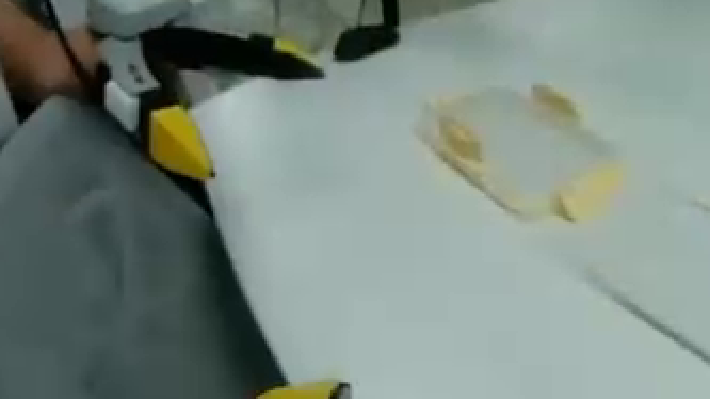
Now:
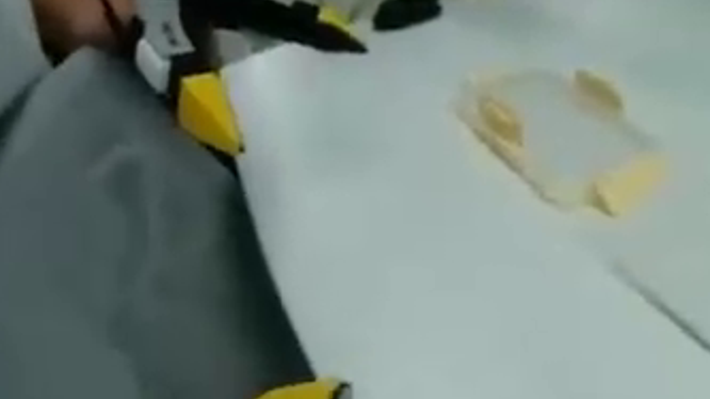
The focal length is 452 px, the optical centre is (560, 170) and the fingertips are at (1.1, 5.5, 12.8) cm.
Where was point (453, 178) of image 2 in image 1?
[417, 198]
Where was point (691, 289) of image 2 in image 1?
[661, 289]
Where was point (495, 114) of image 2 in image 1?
[455, 134]
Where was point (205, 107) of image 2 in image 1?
[176, 139]
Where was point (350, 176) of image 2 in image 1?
[318, 202]
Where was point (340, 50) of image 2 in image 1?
[300, 77]
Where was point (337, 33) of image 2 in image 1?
[297, 61]
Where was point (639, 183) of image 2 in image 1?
[602, 190]
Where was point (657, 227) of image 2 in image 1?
[622, 230]
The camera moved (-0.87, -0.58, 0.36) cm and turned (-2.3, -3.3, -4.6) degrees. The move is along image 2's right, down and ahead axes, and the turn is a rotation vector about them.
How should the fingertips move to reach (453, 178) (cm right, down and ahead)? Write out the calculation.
In image 1: (417, 198)
Lens distortion: small
Without the rotation = (417, 198) rotated by (2.3, 3.3, 4.6) degrees = (444, 169)
Shift in x = 444 - 453 = -9 px, too small to triangulate
Depth by eye ~ 31.7 cm
Right of the camera ~ -7.7 cm
Down from the camera ~ 0.6 cm
From the fingertips = (right, down, depth) - fingertips = (-7.7, 0.6, 31.7) - (1.1, 5.5, 12.8) = (-8.8, -4.9, 18.9) cm
Would closing now pinch that exact spot? no
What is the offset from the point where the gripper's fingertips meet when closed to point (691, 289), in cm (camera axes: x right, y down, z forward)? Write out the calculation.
In image 1: (661, 289)
Lens distortion: too large to triangulate
Depth by eye ~ 25.1 cm
Right of the camera ~ 7.7 cm
Down from the camera ~ 7.0 cm
From the fingertips = (right, down, depth) - fingertips = (7.7, 7.0, 25.1) - (1.1, 5.5, 12.8) = (6.6, 1.5, 12.3) cm
Would closing now pinch that exact spot? no
